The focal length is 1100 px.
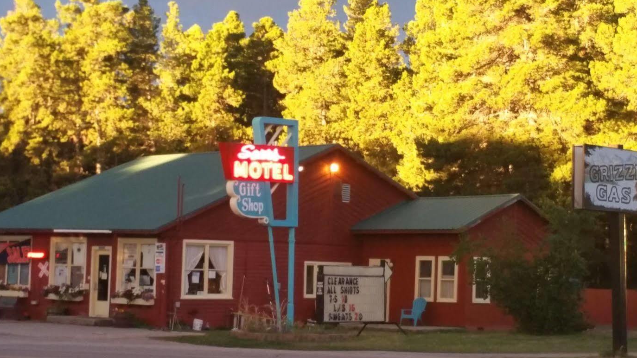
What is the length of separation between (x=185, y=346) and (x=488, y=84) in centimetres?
2749

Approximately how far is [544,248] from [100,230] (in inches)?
561

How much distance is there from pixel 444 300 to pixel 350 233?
4.75 meters

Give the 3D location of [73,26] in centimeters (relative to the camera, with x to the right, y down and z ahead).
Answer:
(-1516, -945, 6845)

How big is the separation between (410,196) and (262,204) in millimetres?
13121

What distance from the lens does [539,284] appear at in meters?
33.5

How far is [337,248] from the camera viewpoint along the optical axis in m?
40.5

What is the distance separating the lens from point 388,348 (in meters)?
27.0

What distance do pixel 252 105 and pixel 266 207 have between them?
160 ft

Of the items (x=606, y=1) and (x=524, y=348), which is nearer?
(x=524, y=348)

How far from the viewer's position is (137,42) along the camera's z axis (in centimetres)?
7155

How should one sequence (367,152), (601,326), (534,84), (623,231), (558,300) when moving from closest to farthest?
1. (623,231)
2. (558,300)
3. (601,326)
4. (534,84)
5. (367,152)

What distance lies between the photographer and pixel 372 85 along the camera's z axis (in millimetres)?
62602

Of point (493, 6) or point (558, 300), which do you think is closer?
point (558, 300)

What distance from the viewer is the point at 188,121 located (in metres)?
67.8

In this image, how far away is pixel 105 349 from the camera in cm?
2493

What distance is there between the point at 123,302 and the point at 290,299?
7106mm

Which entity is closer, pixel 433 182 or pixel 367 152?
pixel 433 182

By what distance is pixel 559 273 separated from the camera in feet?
109

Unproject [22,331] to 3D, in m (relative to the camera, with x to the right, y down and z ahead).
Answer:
(-8.63, 4.45, 32.39)

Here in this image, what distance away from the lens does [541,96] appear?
49.4 m

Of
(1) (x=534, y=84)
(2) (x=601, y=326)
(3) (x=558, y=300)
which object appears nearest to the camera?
(3) (x=558, y=300)

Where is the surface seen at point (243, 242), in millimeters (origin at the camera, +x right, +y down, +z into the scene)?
(-2538, 2133, 37138)
